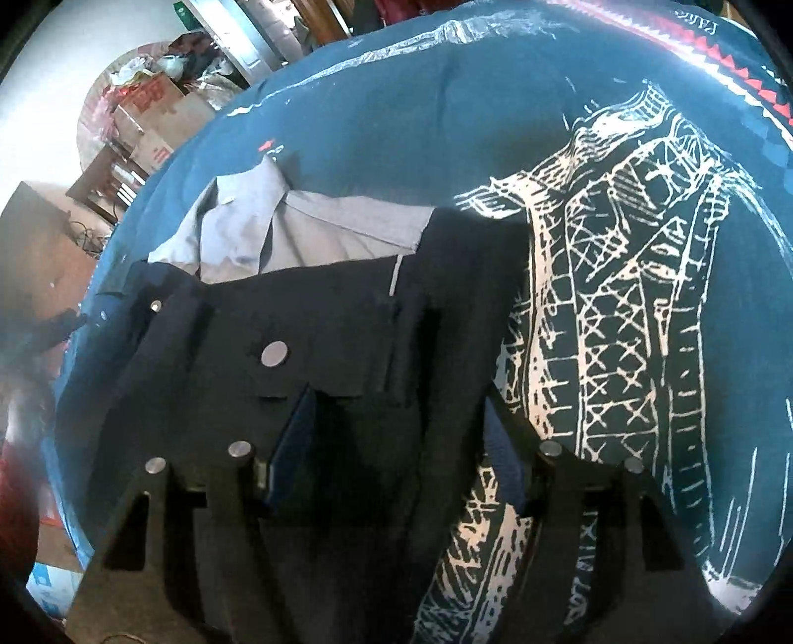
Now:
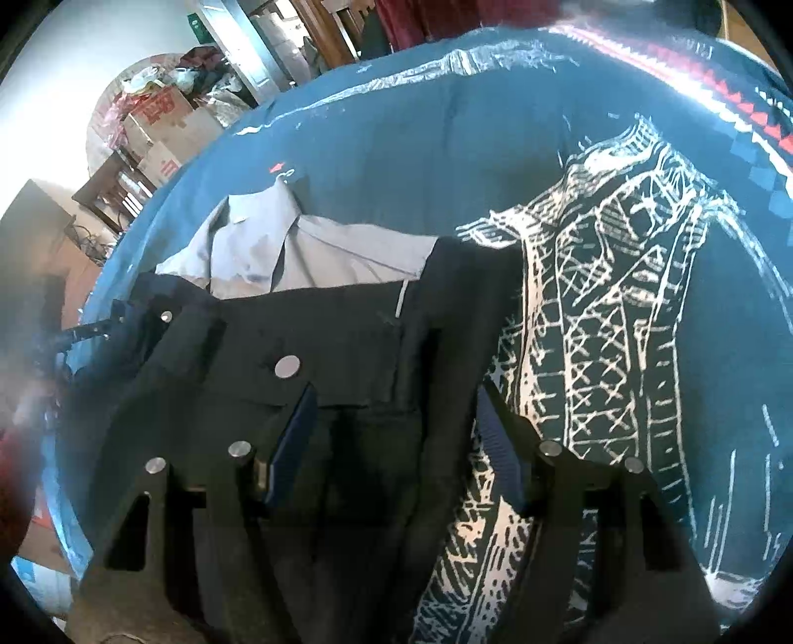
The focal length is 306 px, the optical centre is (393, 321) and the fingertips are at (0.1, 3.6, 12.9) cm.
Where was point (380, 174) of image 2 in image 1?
[373, 145]
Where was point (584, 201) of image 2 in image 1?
[594, 166]
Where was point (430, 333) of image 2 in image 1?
[428, 314]
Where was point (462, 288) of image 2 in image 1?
[461, 262]
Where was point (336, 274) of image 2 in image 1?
[326, 251]
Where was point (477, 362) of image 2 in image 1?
[479, 346]
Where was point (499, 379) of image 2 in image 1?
[505, 363]
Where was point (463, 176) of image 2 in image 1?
[461, 145]
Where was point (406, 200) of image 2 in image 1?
[401, 174]
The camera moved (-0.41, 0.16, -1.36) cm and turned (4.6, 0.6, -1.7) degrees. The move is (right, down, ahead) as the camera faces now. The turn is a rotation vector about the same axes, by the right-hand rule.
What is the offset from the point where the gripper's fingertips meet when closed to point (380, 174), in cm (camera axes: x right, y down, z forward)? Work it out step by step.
In image 1: (373, 145)
Lens distortion: too large to triangulate
Depth by eye ≈ 23.9 cm
Right of the camera ≈ -1.1 cm
Down from the camera ≈ -12.6 cm
Offset = (right, down, depth) - fingertips = (-1.1, -12.6, 23.9) - (0.1, 3.6, 12.9) = (-1.2, -16.2, 11.0) cm
Would the fingertips close on that exact spot? no
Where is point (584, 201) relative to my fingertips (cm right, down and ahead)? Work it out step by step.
In image 1: (594, 166)
Lens distortion: too large to triangulate
Depth by eye ≈ 11.9 cm
Right of the camera ≈ 9.3 cm
Down from the camera ≈ -5.8 cm
Offset = (right, down, depth) - fingertips = (9.3, -5.8, 11.9) - (0.1, 3.6, 12.9) = (9.2, -9.4, -1.0) cm
Would the fingertips close on that exact spot? no
